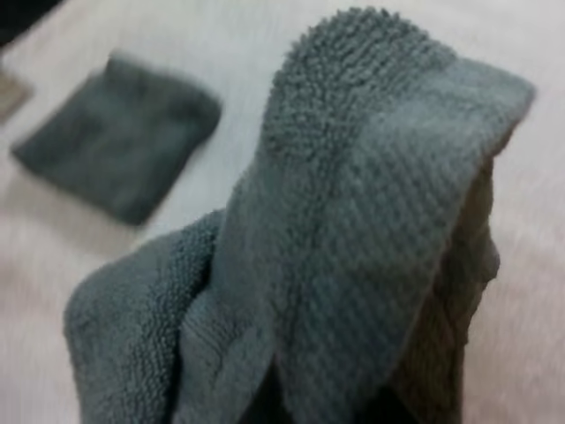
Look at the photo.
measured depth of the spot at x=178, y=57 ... 50.4 cm.
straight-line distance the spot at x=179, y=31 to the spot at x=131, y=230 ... 20.3 cm.
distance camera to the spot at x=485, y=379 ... 38.6 cm.
